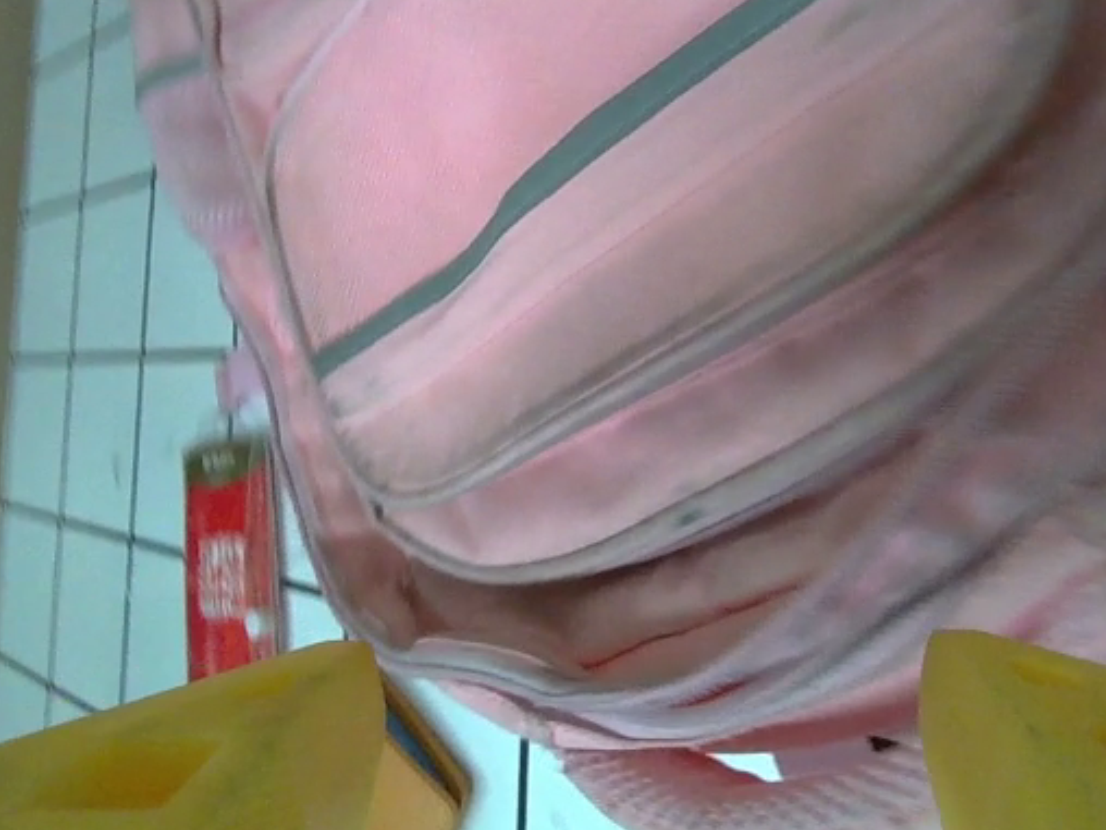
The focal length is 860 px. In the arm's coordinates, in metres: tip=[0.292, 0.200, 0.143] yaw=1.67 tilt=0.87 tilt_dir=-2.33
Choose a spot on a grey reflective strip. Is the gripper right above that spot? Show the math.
Grey reflective strip: pixel (754, 27)
Going straight down, the gripper lands at: (897, 607)
Error right in the image ≈ -0.020 m
Error up in the image ≈ 0.113 m
Image right, in the arm's axes = (cos(yaw), sin(yaw)) = (cos(1.67), sin(1.67)) = (-0.099, 0.995)
Image up, in the arm's axes = (-sin(yaw), cos(yaw)) = (-0.995, -0.099)
Move = error right × image right + error up × image up = -0.020 × (-0.099, 0.995) + 0.113 × (-0.995, -0.099) = (-0.110, -0.031) m
Target = tip + move = (0.292, 0.200) + (-0.110, -0.031) = (0.182, 0.169) m
Length of the move = √((-0.110)² + (-0.031)²) = 0.114 m
Lined up (within 0.02 m)? 0.114 ≥ 0.02, so no
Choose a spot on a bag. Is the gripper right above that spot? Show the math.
Bag: pixel (765, 247)
Going straight down, the gripper lands at: (897, 607)
Error right in the image ≈ -0.020 m
Error up in the image ≈ 0.067 m
Image right, in the arm's axes = (cos(yaw), sin(yaw)) = (cos(1.67), sin(1.67)) = (-0.099, 0.995)
Image up, in the arm's axes = (-sin(yaw), cos(yaw)) = (-0.995, -0.099)
Move = error right × image right + error up × image up = -0.020 × (-0.099, 0.995) + 0.067 × (-0.995, -0.099) = (-0.065, -0.027) m
Target = tip + move = (0.292, 0.200) + (-0.065, -0.027) = (0.227, 0.173) m
Length of the move = √((-0.065)² + (-0.027)²) = 0.070 m
Lined up (within 0.02 m)? 0.070 ≥ 0.02, so no
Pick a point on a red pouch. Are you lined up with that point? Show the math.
Red pouch: pixel (231, 513)
Going straight down, the gripper lands at: (897, 607)
Error right in the image ≈ -0.325 m
Error up in the image ≈ 0.015 m
Image right, in the arm's axes = (cos(yaw), sin(yaw)) = (cos(1.67), sin(1.67)) = (-0.099, 0.995)
Image up, in the arm's axes = (-sin(yaw), cos(yaw)) = (-0.995, -0.099)
Move = error right × image right + error up × image up = -0.325 × (-0.099, 0.995) + 0.015 × (-0.995, -0.099) = (0.017, -0.325) m
Target = tip + move = (0.292, 0.200) + (0.017, -0.325) = (0.309, -0.125) m
Length of the move = √(0.017² + (-0.325)²) = 0.325 m
Lined up (within 0.02 m)? 0.325 ≥ 0.02, so no
